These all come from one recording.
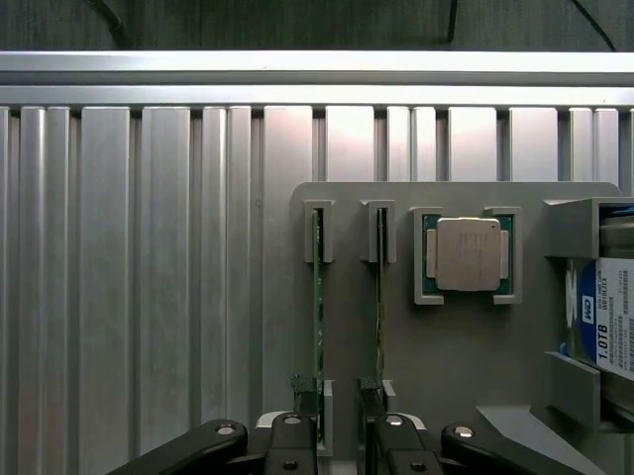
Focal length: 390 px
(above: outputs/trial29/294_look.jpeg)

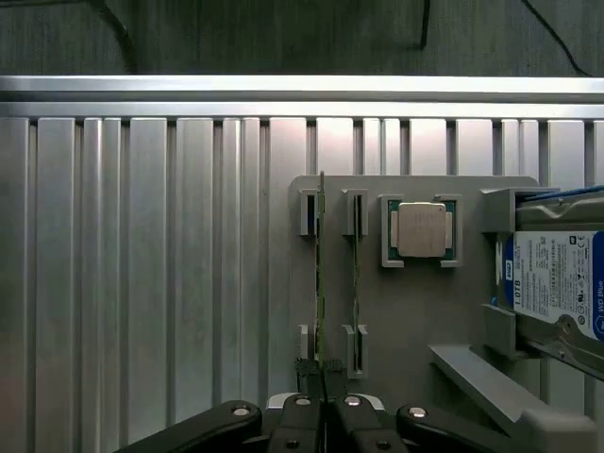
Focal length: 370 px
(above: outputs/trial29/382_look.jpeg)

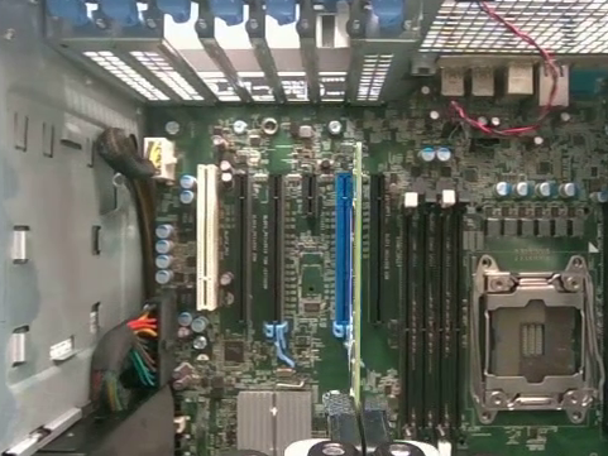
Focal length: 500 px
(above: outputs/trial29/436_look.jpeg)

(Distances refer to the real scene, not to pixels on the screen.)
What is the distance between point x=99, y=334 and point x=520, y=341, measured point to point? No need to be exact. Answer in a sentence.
Between point x=99, y=334 and point x=520, y=341, the distance is 0.24 m.
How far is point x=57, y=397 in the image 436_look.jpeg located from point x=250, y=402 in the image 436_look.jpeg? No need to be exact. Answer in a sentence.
The segment joining point x=57, y=397 in the image 436_look.jpeg and point x=250, y=402 in the image 436_look.jpeg has a length of 0.11 m.
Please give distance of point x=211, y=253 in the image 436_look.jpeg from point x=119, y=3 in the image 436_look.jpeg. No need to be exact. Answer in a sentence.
The distance separating point x=211, y=253 in the image 436_look.jpeg and point x=119, y=3 in the image 436_look.jpeg is roughly 0.15 m.
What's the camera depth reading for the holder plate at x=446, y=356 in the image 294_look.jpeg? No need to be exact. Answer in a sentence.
The distance from the camera to the holder plate at x=446, y=356 in the image 294_look.jpeg comes out to 0.24 m.
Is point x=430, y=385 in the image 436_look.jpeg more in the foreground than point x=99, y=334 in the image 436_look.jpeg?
no
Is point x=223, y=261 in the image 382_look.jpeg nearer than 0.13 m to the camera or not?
no
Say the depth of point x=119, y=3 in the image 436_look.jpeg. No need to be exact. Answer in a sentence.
The estimated depth of point x=119, y=3 in the image 436_look.jpeg from the camera is 0.19 m.
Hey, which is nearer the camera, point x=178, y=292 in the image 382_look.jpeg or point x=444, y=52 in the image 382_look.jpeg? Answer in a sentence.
When point x=178, y=292 in the image 382_look.jpeg and point x=444, y=52 in the image 382_look.jpeg are compared by distance to the camera, the closer is point x=178, y=292 in the image 382_look.jpeg.
